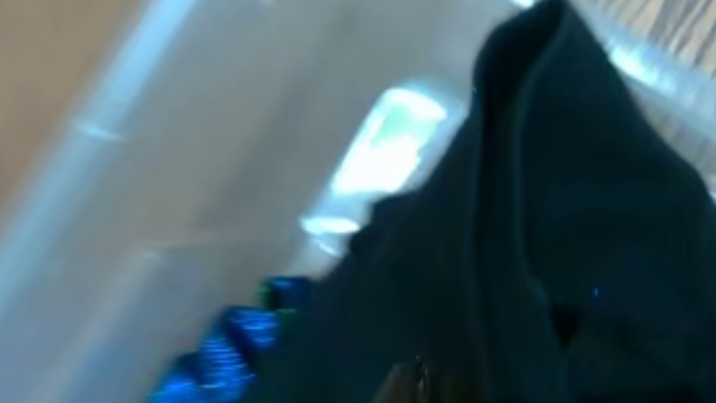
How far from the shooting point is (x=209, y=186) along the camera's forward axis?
0.695 ft

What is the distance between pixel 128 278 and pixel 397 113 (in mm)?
117

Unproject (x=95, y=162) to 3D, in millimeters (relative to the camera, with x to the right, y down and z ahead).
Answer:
(-55, -9, 159)

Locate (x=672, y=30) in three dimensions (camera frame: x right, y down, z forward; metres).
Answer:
(0.114, -0.062, 0.249)

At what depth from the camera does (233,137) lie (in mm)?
206

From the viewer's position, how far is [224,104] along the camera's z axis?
0.19m

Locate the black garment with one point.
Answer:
(609, 254)

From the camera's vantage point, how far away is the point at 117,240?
0.19 m

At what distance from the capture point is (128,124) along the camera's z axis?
159 millimetres

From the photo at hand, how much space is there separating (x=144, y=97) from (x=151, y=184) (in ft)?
0.10

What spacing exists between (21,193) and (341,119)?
14.7 cm

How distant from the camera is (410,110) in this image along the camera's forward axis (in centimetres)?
27.5

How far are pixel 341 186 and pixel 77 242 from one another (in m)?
0.12

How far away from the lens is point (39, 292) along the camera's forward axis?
172 mm

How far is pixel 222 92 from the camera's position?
0.593 ft
